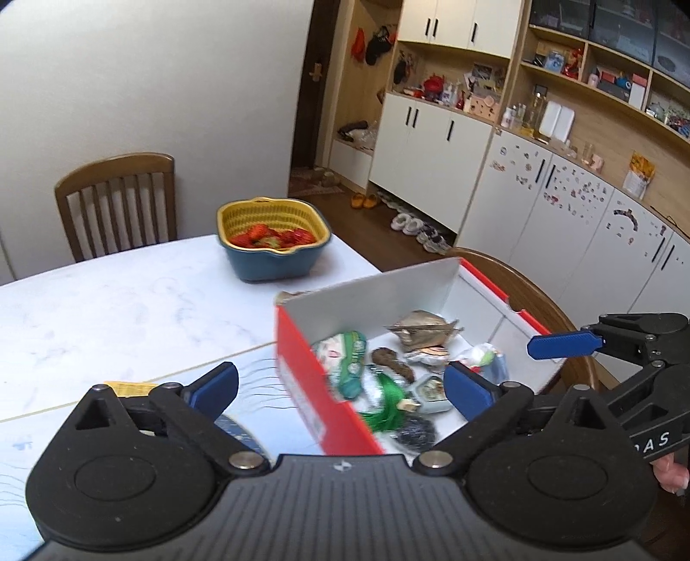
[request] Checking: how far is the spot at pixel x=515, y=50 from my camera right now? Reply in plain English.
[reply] Measured from the camera, the spot at pixel x=515, y=50 is 131.4 centimeters away.
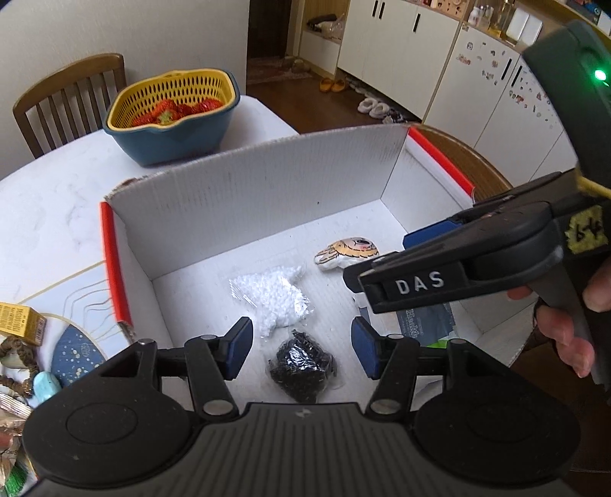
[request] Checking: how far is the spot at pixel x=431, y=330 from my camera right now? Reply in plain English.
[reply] Measured from the camera, the spot at pixel x=431, y=330 is 19.4 centimeters away.
